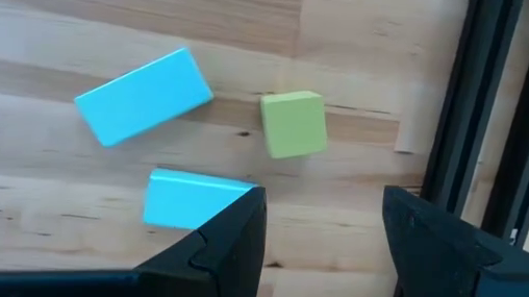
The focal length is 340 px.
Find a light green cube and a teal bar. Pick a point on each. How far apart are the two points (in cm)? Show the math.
Light green cube: pixel (295, 124), depth ~ 17.4 cm
Teal bar: pixel (145, 97), depth ~ 17.2 cm
Offset across the image ~ 7.8 cm
Depth offset = 17.4 - 17.2 = 0.2 cm
Distance = sqrt(offset across the image**2 + depth offset**2) = sqrt(7.8**2 + 0.2**2) = 7.8 cm
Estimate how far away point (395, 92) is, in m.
0.214
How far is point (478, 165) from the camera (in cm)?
23.5
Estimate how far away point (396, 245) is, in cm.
9.5
